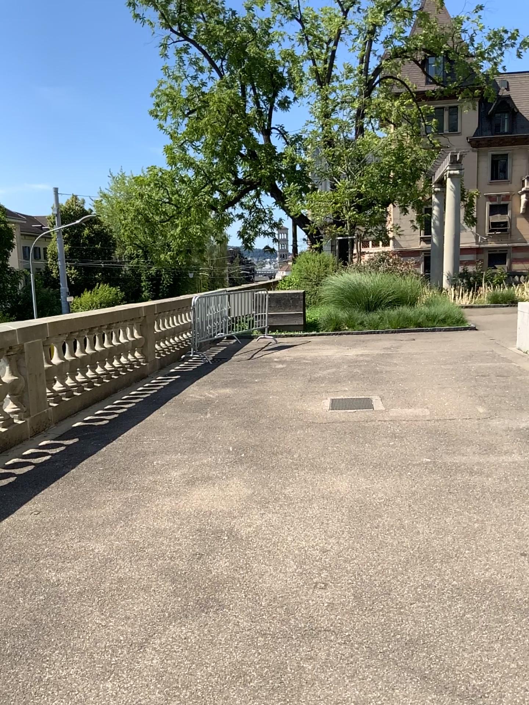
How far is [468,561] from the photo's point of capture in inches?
111

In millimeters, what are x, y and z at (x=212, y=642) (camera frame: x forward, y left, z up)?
(2342, 205, -1187)

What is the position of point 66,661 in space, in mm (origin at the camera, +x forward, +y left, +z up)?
(2287, 769, -1234)

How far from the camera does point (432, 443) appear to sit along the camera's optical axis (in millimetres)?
4426

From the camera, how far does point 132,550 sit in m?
3.15

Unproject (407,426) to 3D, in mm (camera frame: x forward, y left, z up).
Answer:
(4836, -1192, -678)

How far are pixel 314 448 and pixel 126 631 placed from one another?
7.72 ft

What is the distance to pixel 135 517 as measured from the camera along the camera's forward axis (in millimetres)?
3564

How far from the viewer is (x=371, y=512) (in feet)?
11.2

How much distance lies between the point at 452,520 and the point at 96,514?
2.11 m

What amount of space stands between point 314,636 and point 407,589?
1.74 feet

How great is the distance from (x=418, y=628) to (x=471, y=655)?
225 mm

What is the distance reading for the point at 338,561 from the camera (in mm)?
2898

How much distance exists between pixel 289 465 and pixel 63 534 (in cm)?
163

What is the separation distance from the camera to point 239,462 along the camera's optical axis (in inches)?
174

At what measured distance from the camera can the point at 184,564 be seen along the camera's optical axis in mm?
2979

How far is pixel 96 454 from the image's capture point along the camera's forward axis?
4.82 m
